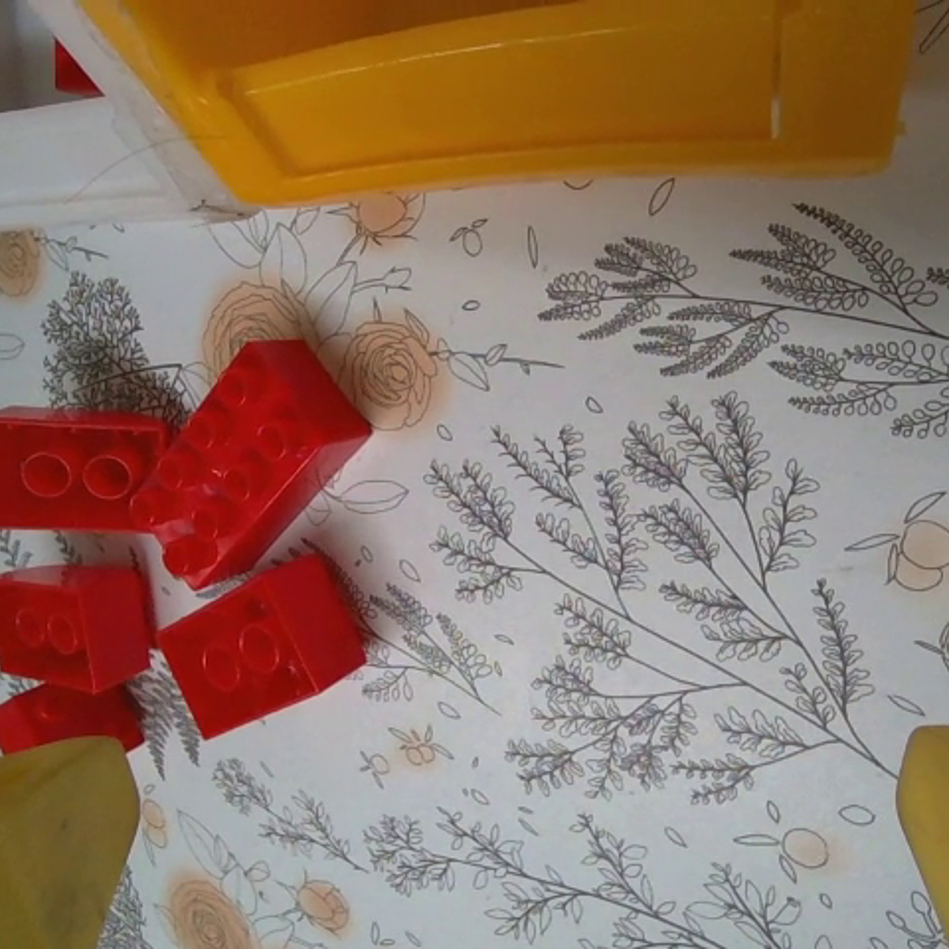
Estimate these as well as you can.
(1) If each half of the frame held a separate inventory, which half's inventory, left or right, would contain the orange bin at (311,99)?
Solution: Left
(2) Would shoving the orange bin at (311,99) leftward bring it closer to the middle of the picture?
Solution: No
